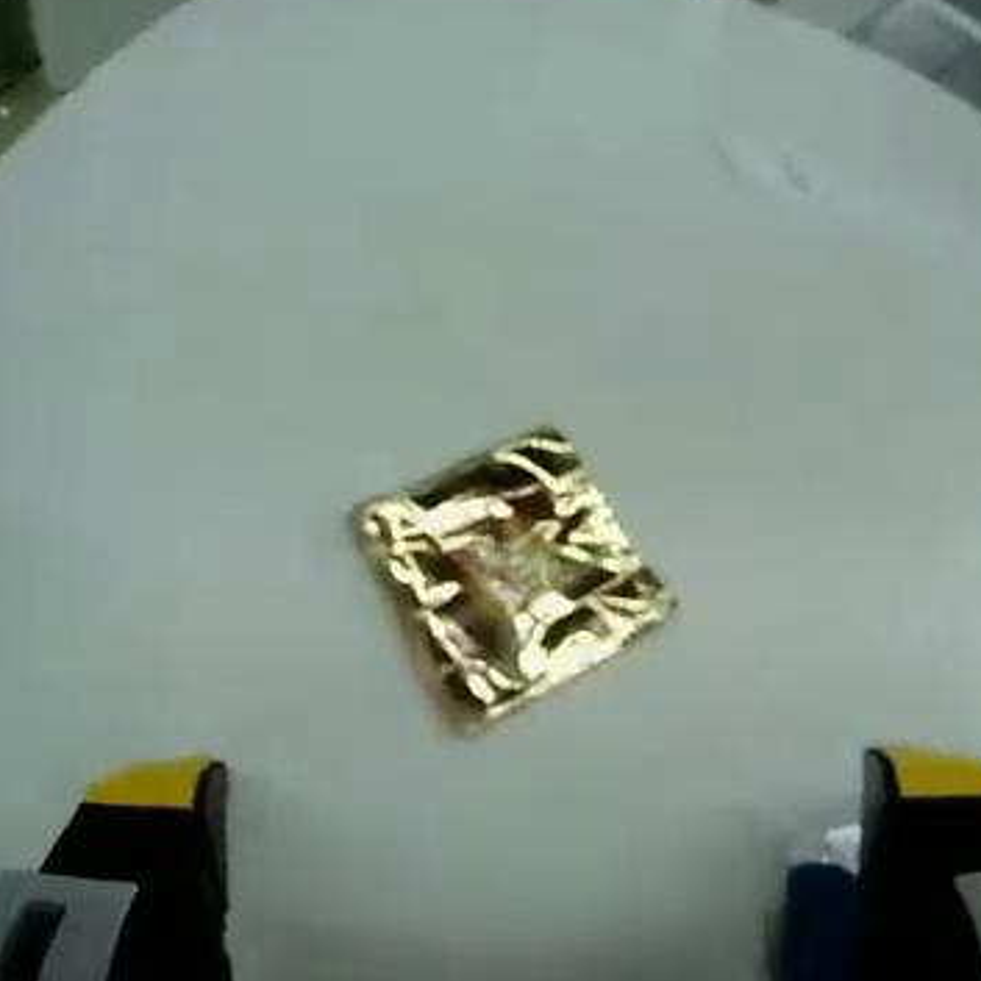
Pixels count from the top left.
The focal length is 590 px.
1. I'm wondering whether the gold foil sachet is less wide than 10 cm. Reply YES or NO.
YES
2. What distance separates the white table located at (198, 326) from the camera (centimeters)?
16.9 cm
